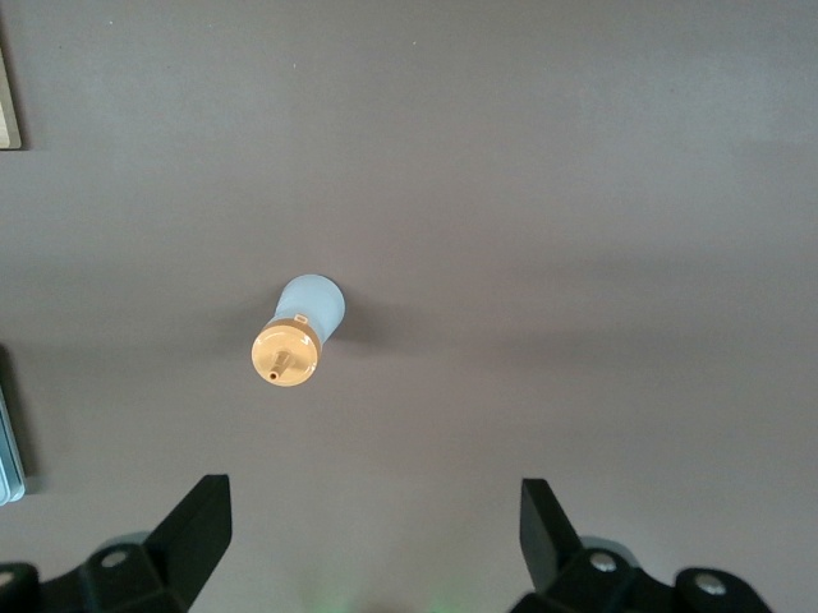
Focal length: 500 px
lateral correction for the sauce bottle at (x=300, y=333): Left
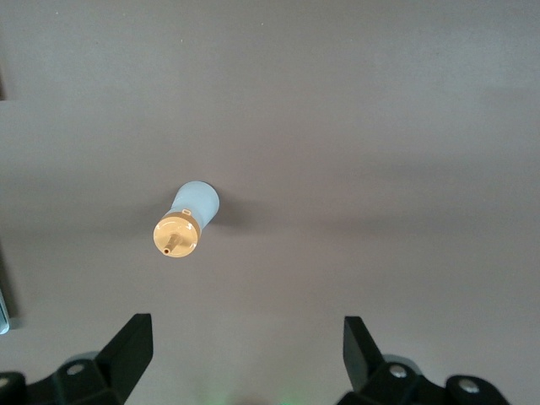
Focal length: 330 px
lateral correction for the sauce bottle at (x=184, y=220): Left
